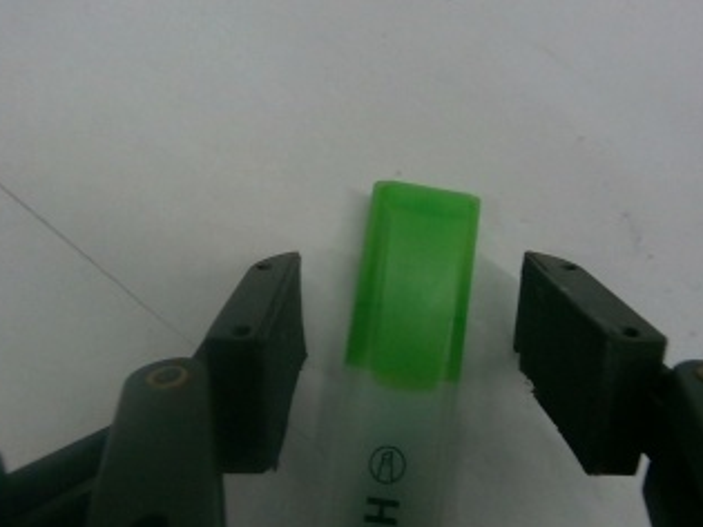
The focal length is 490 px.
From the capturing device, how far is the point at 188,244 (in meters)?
0.11

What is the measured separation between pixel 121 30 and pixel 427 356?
4.14 inches

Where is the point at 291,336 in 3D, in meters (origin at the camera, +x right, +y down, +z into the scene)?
(-0.010, 0.012, 0.084)

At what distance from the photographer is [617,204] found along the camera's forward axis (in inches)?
4.58

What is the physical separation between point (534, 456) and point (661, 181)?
0.242ft

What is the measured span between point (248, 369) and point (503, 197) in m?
0.08

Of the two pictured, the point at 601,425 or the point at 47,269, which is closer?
the point at 601,425

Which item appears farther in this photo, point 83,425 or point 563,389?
point 83,425

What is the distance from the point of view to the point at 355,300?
3.93 inches

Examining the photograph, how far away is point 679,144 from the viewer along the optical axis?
0.390 feet

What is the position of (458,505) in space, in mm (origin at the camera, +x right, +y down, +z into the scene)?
(24, 53, 106)

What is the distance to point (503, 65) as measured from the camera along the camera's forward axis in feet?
0.39

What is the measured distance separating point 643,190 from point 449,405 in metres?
0.07

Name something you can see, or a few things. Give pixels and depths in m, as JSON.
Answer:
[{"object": "green highlighter", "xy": [409, 298], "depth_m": 0.097}]

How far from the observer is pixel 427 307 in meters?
0.10

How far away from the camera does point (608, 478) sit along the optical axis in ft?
0.35

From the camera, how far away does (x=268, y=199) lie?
114 millimetres
